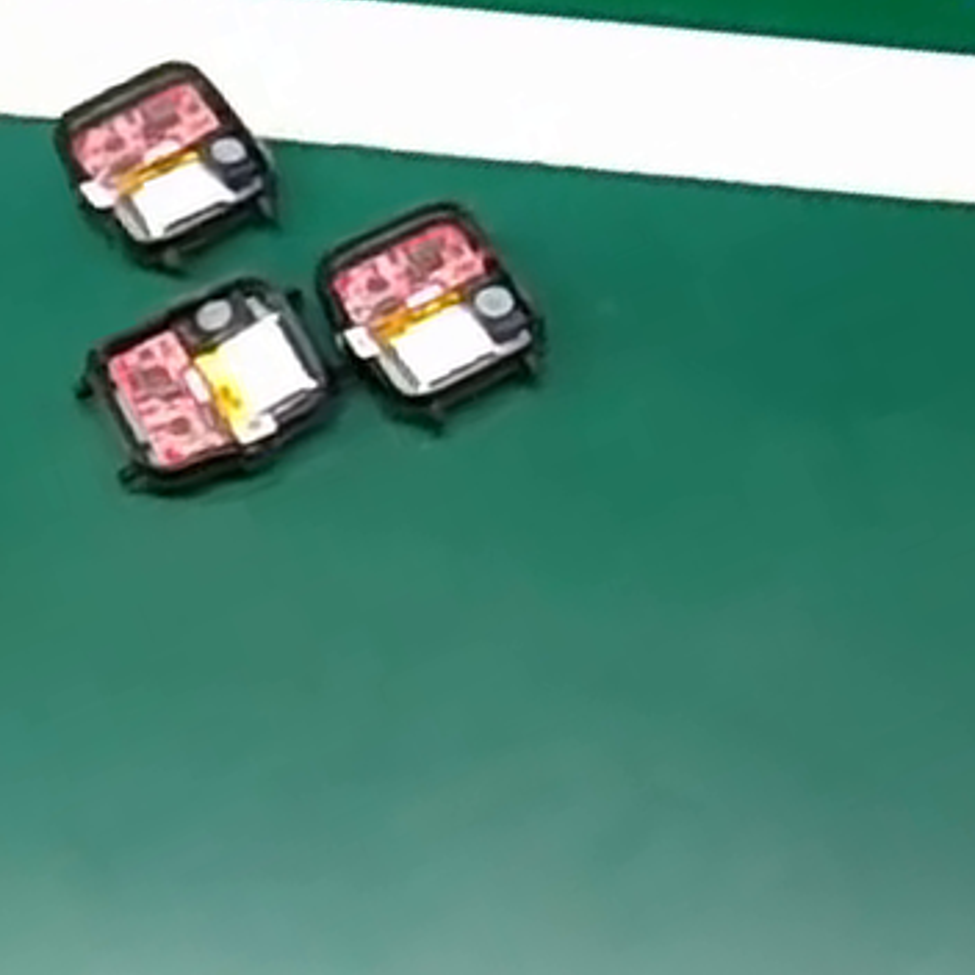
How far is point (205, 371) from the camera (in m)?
0.399
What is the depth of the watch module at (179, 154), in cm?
42.8
